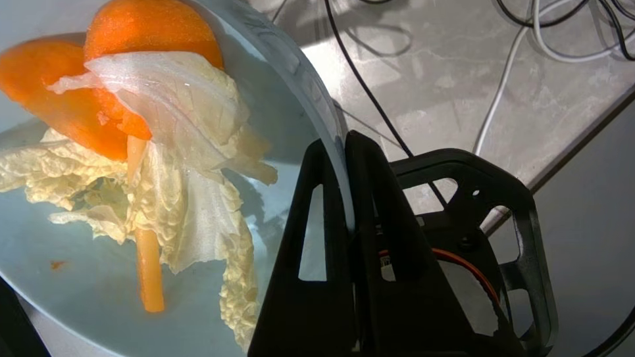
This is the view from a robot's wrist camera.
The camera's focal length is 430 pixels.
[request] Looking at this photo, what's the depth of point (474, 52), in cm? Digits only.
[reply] 66
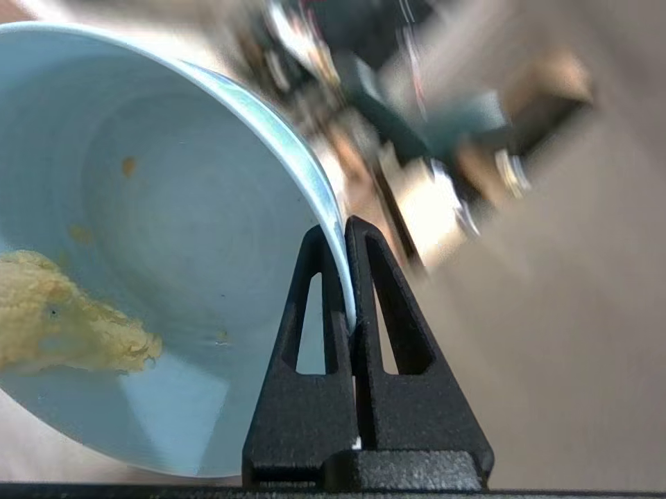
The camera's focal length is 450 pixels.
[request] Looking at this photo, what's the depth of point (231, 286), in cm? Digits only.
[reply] 17
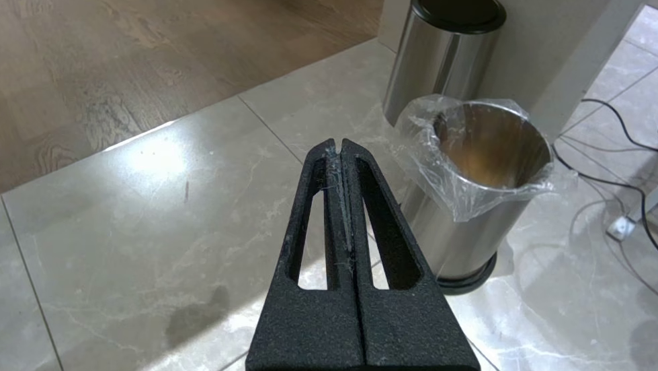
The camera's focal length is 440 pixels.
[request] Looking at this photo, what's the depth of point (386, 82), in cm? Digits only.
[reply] 128
